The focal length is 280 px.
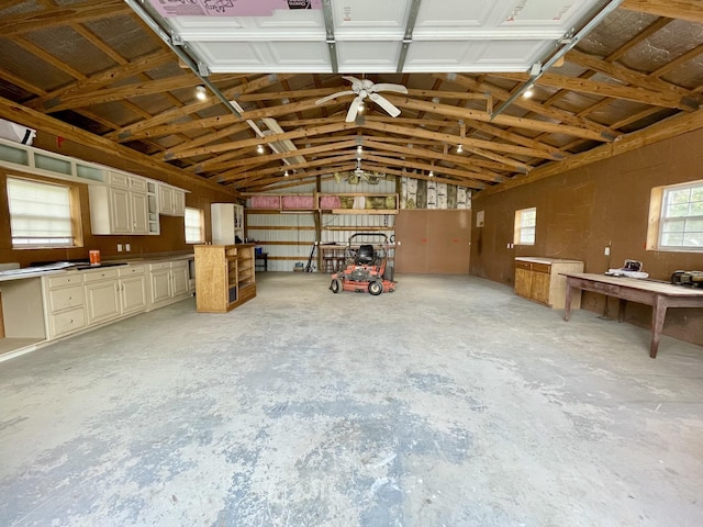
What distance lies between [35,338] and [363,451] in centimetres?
442

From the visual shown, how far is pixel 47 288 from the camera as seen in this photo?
3.48 metres

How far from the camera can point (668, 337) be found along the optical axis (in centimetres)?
390

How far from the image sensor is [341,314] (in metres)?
5.03

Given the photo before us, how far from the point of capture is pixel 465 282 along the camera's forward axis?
8.63 m

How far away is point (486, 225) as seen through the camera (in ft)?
30.7

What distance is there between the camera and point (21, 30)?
269 cm

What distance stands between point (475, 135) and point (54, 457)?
315 inches

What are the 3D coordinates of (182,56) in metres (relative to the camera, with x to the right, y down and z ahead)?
(-1.56, -1.91, 2.57)

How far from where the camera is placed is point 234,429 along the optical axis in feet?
6.56

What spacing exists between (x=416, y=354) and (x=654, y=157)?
15.3ft

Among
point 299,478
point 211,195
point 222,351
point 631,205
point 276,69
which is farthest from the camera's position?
point 211,195

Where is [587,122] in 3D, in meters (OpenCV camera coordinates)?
(3.94, -2.36, 4.67)

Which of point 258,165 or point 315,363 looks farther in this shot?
point 258,165

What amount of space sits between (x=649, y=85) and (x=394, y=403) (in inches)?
193

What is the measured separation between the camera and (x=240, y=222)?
940 cm

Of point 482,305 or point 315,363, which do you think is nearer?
point 315,363

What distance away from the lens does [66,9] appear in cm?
263

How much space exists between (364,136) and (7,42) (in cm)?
610

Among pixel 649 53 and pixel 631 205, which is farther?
pixel 631 205

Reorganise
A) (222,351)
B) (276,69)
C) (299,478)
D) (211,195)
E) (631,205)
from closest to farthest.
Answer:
(299,478) → (276,69) → (222,351) → (631,205) → (211,195)

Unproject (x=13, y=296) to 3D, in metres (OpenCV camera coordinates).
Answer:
(-4.23, 0.42, 3.49)

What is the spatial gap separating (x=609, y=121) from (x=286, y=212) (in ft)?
30.0
